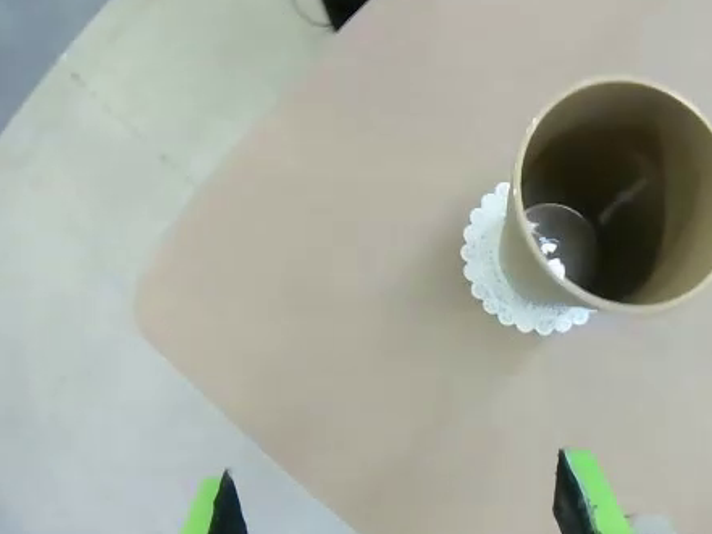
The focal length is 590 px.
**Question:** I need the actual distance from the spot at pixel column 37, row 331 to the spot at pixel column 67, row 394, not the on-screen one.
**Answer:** 6.8 inches

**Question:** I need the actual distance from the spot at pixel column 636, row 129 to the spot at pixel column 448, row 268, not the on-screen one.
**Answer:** 6.0 inches

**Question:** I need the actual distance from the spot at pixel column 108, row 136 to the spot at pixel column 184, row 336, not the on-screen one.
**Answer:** 45.0 inches

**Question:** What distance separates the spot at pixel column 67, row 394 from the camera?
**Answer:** 49.9 inches

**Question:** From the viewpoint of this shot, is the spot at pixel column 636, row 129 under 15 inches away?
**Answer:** yes

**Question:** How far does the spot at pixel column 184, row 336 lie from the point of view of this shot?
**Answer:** 14.4 inches

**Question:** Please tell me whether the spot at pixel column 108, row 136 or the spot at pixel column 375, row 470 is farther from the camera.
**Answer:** the spot at pixel column 108, row 136

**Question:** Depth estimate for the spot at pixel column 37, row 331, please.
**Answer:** 51.0 inches

